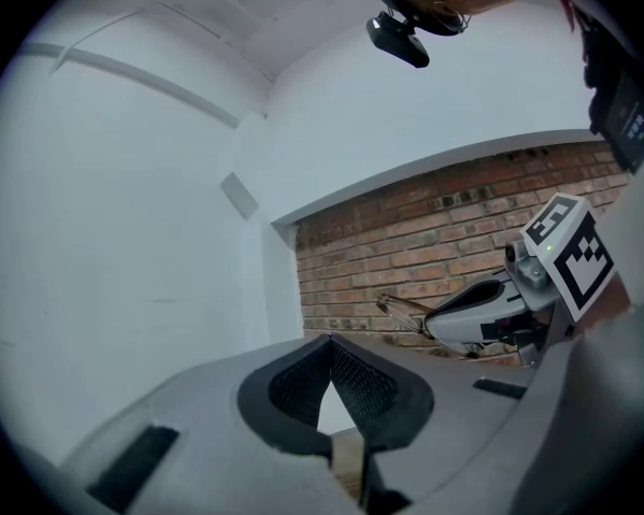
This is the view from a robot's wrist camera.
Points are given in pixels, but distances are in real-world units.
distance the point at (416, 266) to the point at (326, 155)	57 centimeters.
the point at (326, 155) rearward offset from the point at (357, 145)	8 centimeters.
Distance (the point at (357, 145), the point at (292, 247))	57 centimeters.
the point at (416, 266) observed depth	52 centimeters.
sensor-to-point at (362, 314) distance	62 centimeters.
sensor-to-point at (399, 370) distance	6 centimeters.
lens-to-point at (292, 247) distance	86 centimeters.
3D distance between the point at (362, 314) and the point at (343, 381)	58 centimeters.
